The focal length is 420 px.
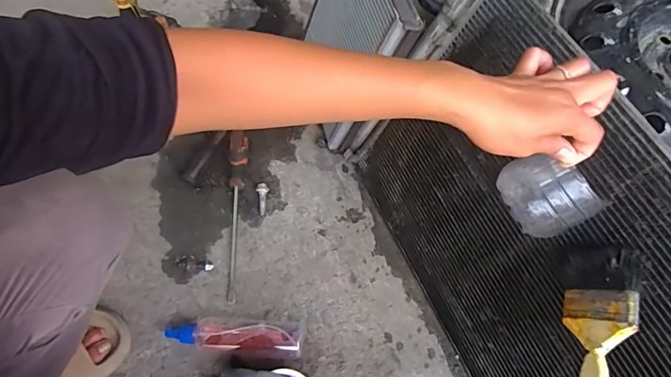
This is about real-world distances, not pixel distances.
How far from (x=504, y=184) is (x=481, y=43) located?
211 mm

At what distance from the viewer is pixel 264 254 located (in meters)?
0.678

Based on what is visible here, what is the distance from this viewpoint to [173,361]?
1.967ft

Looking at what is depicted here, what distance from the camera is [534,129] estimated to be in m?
0.317

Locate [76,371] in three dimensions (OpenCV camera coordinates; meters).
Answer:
(-0.340, 0.240, 0.556)

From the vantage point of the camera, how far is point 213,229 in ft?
2.264

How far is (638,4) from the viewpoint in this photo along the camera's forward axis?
0.591m

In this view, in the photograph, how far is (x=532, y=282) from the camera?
20.02 inches

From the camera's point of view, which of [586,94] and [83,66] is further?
[586,94]

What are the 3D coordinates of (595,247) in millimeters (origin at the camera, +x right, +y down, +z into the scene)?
(267, 61, 435)

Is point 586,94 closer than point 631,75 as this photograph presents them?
Yes

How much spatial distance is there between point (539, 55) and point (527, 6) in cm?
15.5

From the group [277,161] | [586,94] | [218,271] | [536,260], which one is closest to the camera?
[586,94]

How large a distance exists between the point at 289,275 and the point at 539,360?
1.189ft

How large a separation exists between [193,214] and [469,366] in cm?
48.5

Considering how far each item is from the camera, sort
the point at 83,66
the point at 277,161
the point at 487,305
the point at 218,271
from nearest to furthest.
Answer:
the point at 83,66 < the point at 487,305 < the point at 218,271 < the point at 277,161

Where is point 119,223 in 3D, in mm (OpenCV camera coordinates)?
(-178, 29, 349)

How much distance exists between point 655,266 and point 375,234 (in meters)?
0.388

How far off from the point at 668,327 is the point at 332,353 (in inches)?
15.87

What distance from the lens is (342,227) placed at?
707mm

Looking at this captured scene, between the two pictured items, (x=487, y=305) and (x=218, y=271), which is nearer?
(x=487, y=305)

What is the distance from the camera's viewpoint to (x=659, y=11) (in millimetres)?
589

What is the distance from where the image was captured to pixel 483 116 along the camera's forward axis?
312 millimetres
